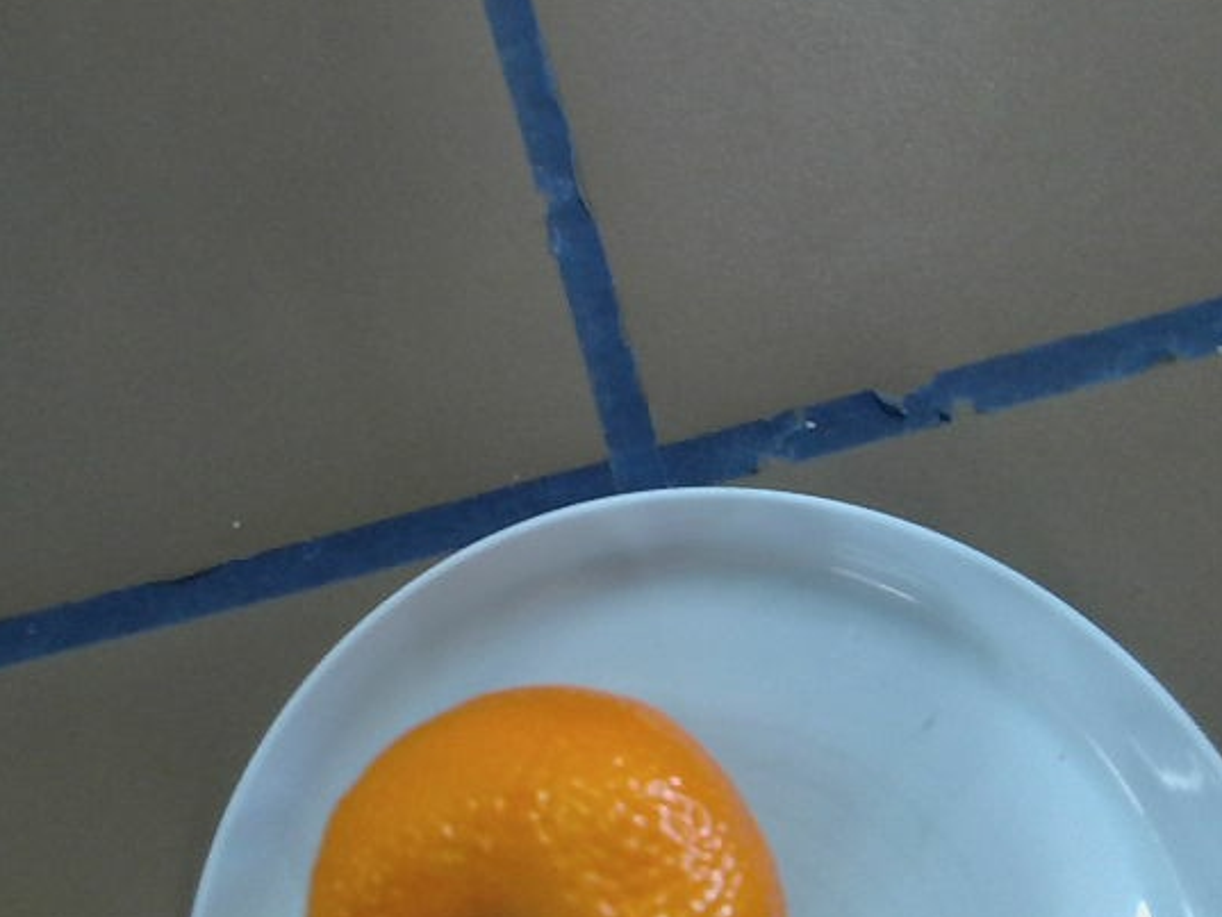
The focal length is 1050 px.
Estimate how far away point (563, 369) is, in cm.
21.2
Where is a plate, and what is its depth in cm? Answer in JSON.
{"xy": [977, 786], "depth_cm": 18.4}
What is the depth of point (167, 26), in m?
0.238
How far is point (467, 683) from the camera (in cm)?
19.7
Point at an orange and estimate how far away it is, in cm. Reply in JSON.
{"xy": [551, 824], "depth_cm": 15.3}
